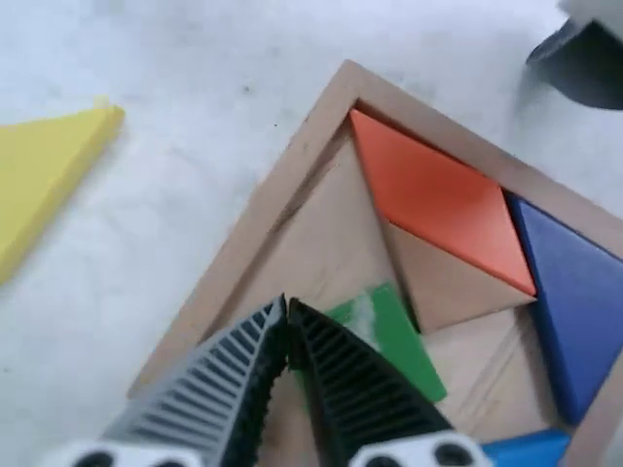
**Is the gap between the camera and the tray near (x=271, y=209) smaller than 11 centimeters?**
no

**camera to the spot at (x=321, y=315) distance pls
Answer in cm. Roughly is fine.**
It's roughly 12 centimeters from the lens.

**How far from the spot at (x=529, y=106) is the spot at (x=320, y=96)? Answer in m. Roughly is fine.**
That's roughly 0.07 meters.

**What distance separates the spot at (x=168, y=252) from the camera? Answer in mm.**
The spot at (x=168, y=252) sits about 138 millimeters away.

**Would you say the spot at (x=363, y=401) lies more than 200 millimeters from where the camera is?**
no

